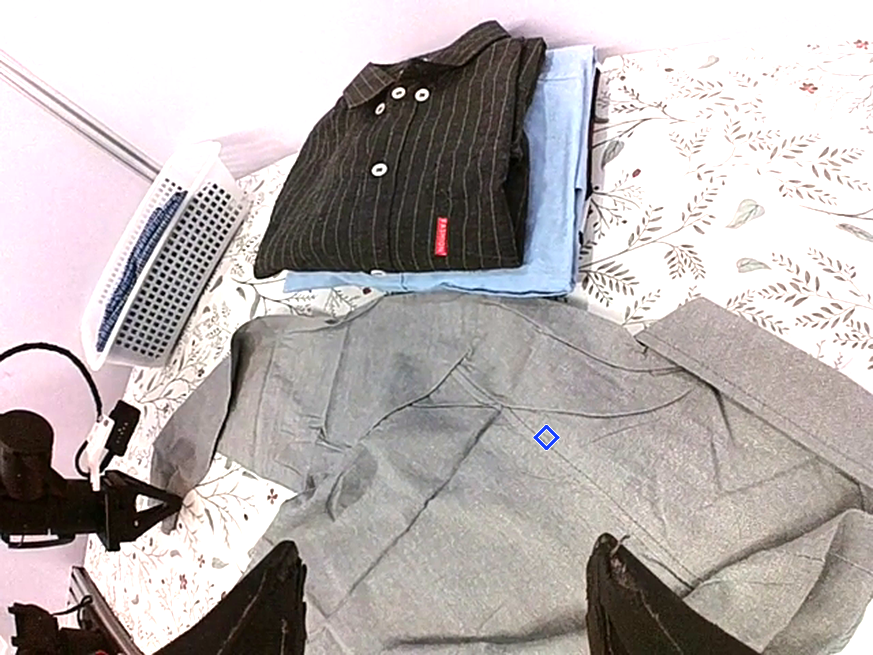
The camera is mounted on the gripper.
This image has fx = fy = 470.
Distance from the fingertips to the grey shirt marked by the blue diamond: eighteen centimetres.
